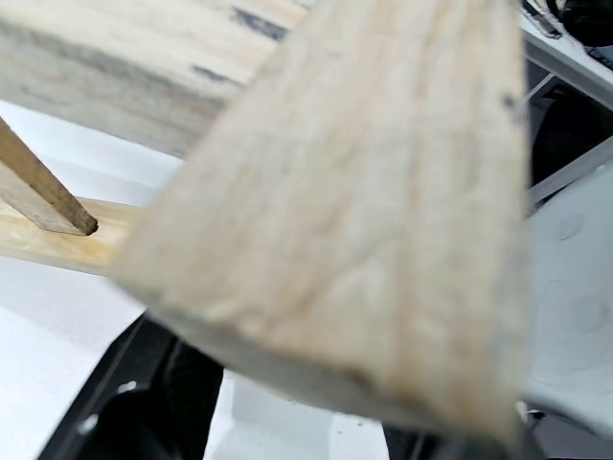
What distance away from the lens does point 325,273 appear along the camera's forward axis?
51 millimetres

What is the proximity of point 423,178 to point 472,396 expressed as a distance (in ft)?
0.13

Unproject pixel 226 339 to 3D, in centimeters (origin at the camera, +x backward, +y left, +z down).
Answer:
(-5.2, 1.5, 1.7)

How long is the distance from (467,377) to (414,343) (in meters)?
0.01

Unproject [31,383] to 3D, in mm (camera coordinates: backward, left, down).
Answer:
(-151, 147, 73)

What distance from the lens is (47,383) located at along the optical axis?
0.15 metres

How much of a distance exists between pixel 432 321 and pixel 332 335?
0.057ft

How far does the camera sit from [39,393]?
0.15 m

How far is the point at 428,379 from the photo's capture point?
0.05 meters

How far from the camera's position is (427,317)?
0.05 meters

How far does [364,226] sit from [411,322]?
0.02 m

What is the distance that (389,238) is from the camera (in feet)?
0.18

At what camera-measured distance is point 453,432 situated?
0.05 meters

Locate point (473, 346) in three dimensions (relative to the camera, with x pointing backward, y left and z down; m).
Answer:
(-0.051, -0.029, 0.018)

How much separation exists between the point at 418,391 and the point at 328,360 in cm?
1.5

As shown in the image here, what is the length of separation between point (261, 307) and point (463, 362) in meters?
0.04

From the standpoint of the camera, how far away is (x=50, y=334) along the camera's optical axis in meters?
0.16

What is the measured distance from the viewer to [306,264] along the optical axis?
51 millimetres
